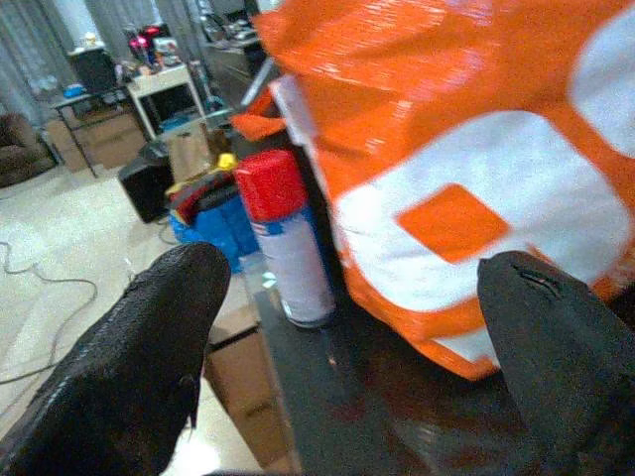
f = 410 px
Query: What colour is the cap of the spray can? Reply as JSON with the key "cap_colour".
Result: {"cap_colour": "red"}
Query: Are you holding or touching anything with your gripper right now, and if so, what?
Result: No, my gripper is open and isn't holding anything.
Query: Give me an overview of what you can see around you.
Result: A spray can with a red cap stands at the edge of a dark, shiny surface, beside a large orange and white bag. Beyond it is a room with a pale floor, a loose cable, a blue bag and other clutter. Desks and curtains are visible at the back.
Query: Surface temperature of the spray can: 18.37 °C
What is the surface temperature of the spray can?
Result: 18.37 °C
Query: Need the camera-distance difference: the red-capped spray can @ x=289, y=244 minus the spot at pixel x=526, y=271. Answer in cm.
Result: 30.8
